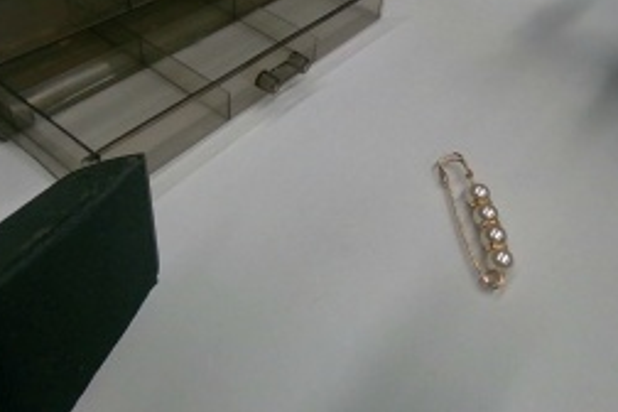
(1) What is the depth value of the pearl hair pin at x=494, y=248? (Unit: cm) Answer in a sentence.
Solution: The camera sees the pearl hair pin at x=494, y=248 at a depth of 23.1 centimeters.
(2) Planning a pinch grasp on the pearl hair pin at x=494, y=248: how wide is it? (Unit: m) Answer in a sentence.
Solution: To fit around the pearl hair pin at x=494, y=248, the fingers should spread 0.019 meters.
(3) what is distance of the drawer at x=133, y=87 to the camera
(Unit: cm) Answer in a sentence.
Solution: The z-distance from the camera to the drawer at x=133, y=87 is 28.4 centimeters.
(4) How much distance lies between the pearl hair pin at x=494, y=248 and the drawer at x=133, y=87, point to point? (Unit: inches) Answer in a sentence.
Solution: The real-world distance between the pearl hair pin at x=494, y=248 and the drawer at x=133, y=87 is approximately 7.9 inches.
